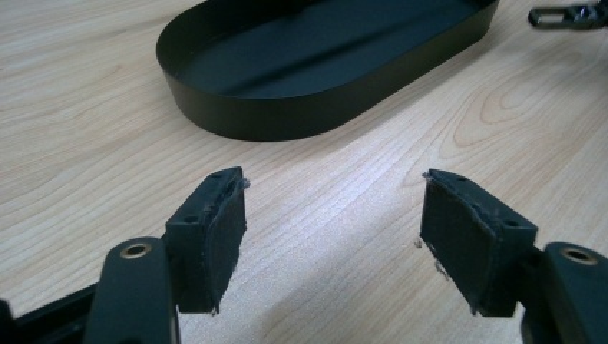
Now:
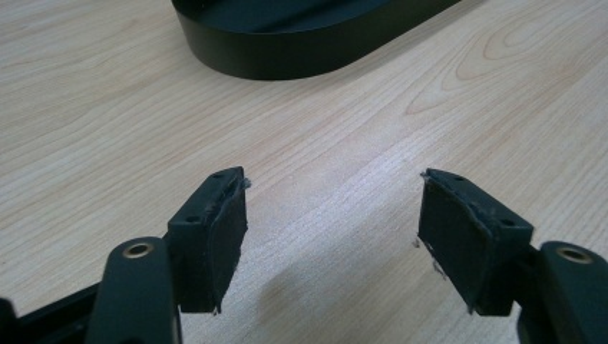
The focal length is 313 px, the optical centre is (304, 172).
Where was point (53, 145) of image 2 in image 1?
[16, 215]
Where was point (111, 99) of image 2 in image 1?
[86, 159]
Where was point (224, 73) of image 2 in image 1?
[210, 132]
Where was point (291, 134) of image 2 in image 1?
[280, 207]
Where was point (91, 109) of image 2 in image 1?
[63, 170]
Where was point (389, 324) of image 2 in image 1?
out of view
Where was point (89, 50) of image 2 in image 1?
[68, 99]
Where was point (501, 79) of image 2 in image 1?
[500, 147]
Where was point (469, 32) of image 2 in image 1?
[465, 91]
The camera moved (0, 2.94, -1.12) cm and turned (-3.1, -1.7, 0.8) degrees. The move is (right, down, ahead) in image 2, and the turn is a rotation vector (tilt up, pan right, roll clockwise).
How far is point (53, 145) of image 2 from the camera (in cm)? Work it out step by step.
In image 1: (16, 215)
Lens distortion: small
Corrected for the turn = (16, 215) rotated by (3.1, 1.7, -0.8) degrees = (35, 201)
Disparity in y = 201 - 145 = 56 px
Pixels from centre = 201 - 172 = 29 px
Depth = (focal length * move down - pixels from centre * move ahead) / disparity = (313 * 2.94 - 29 * (-1.12)) / 56 = (920.22 - (-32.48)) / 56 = 952.7 / 56 = 17.0 cm
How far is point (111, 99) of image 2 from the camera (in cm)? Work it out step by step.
In image 1: (86, 159)
Lens distortion: small
Corrected for the turn = (86, 159) rotated by (3.1, 1.7, -0.8) degrees = (99, 145)
Disparity in y = 145 - 99 = 46 px
Pixels from centre = 145 - 172 = -27 px
Depth = (focal length * move down - pixels from centre * move ahead) / disparity = (313 * 2.94 - (-27) * (-1.12)) / 46 = (920.22 - 30.24) / 46 = 889.98 / 46 = 19.3 cm
